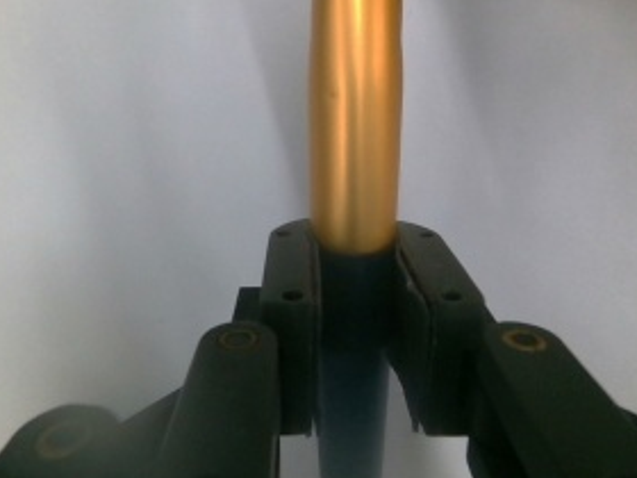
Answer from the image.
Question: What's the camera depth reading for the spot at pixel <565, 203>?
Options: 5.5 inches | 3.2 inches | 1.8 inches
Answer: 5.5 inches

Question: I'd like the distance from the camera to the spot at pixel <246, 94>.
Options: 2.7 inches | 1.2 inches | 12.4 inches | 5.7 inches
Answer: 5.7 inches

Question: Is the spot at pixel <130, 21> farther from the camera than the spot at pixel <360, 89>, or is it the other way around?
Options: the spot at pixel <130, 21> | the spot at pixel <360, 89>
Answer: the spot at pixel <130, 21>

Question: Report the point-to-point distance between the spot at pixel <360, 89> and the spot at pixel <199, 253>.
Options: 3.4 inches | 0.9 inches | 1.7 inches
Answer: 3.4 inches

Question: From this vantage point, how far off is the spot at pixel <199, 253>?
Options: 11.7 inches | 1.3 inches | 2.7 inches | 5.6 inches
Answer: 5.6 inches

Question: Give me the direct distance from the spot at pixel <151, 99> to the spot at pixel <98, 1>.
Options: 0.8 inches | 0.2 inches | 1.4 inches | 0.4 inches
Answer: 1.4 inches

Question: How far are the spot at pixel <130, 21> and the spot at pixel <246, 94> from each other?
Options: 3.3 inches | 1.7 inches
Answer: 1.7 inches

